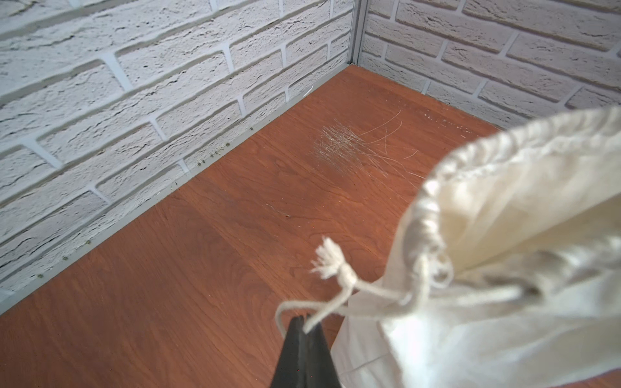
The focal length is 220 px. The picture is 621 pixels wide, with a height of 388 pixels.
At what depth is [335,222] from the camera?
1.270 ft

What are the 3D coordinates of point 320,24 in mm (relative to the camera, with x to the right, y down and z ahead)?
(36, -402, 532)

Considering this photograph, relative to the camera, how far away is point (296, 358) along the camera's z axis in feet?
0.224

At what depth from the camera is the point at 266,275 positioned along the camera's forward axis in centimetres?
34.1

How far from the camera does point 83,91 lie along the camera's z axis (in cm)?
28.8

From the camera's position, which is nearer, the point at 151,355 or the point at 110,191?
the point at 151,355

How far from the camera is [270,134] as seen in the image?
0.506 meters

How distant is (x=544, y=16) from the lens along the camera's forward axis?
1.310 feet

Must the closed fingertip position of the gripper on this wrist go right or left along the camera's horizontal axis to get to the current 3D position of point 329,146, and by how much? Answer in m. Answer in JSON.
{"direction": "right", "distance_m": 0.052}

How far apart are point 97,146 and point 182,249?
0.192 meters

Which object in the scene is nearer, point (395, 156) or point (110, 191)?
point (110, 191)

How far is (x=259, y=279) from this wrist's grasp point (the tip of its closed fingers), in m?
0.262

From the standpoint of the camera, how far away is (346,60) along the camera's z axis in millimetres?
682

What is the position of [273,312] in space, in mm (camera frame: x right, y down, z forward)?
(-46, 151, 314)

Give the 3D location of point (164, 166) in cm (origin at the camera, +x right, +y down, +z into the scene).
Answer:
(-27.7, -6.3, 42.6)

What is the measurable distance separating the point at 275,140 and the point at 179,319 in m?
0.359

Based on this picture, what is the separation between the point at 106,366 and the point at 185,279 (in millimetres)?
127

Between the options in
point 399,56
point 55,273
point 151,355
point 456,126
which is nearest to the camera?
point 151,355

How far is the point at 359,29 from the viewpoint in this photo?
2.045 feet

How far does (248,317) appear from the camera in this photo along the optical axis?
1.023 feet

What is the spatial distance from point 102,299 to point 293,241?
0.298 meters

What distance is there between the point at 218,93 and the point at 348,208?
33.0cm

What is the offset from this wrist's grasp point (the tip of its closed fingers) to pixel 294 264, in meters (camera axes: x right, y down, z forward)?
(-0.018, 0.046, 0.255)

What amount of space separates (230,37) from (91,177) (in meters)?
0.318

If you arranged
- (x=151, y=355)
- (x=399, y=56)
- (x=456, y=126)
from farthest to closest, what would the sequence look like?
(x=399, y=56), (x=456, y=126), (x=151, y=355)

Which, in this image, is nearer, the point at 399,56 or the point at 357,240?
the point at 357,240

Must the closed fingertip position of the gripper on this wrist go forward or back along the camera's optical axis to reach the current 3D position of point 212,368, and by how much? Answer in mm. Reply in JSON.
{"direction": "forward", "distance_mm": 186}
